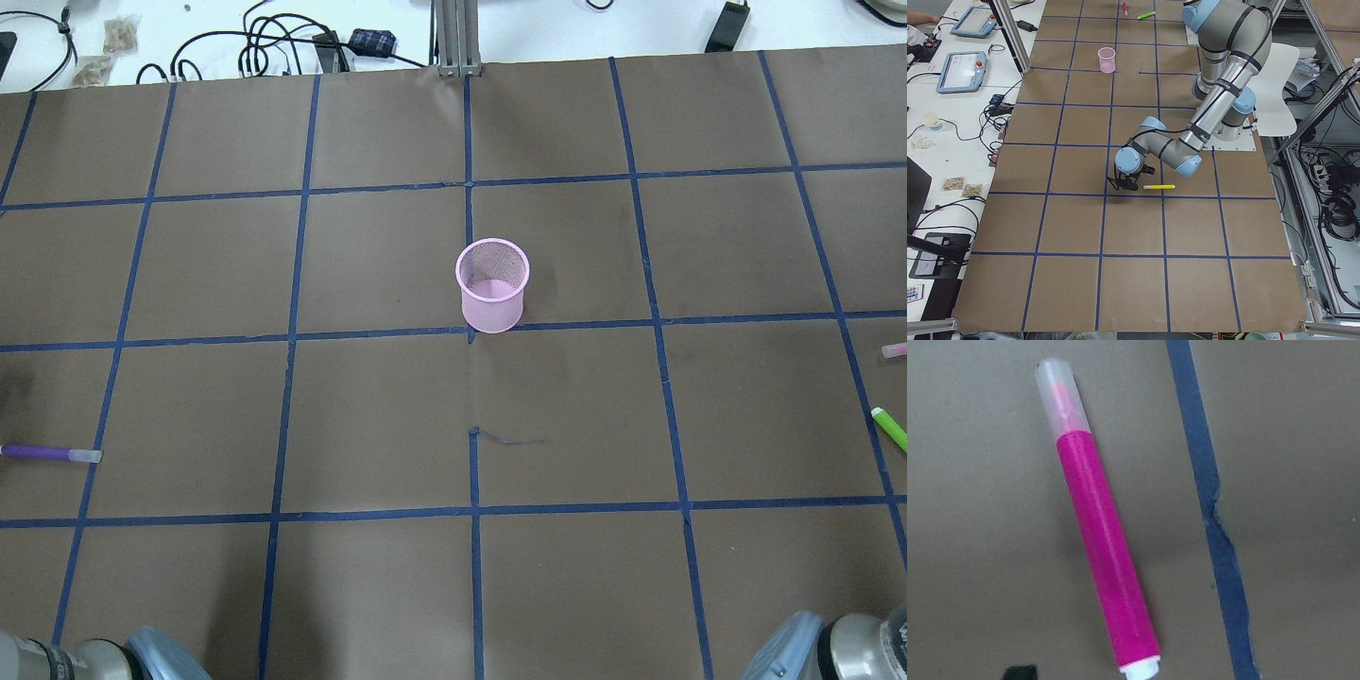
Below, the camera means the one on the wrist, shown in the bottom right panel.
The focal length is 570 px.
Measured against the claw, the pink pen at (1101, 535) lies left.
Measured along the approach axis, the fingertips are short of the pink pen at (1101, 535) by 0.053 m.
